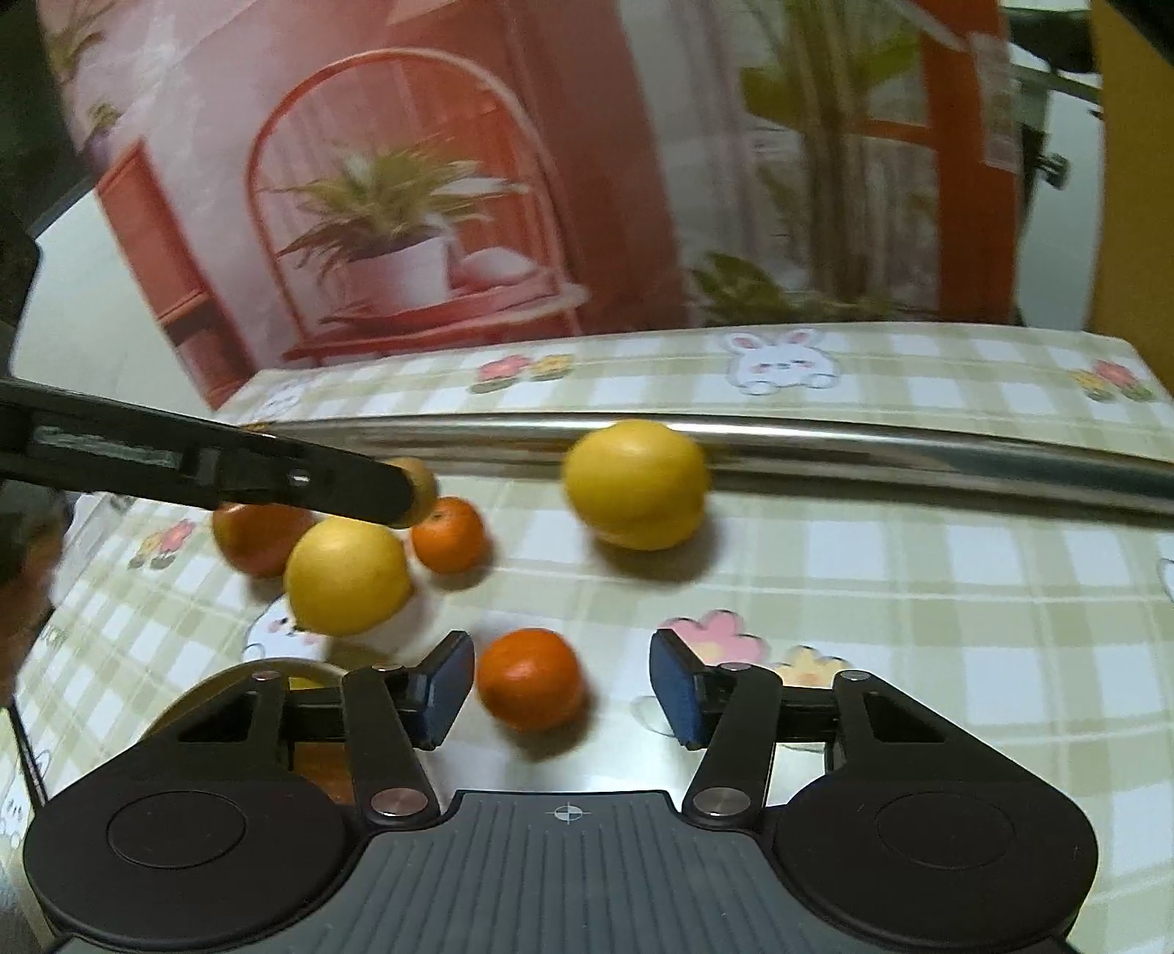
(1) Tell me the distance from the viewpoint to the apple at x=258, y=538.
(A) 27.2 cm (B) 6.2 cm (C) 13.0 cm (D) 3.0 cm
Solution: A
(2) I need the width of the large lemon at x=633, y=478.
(A) 6.0 cm (B) 8.6 cm
Solution: A
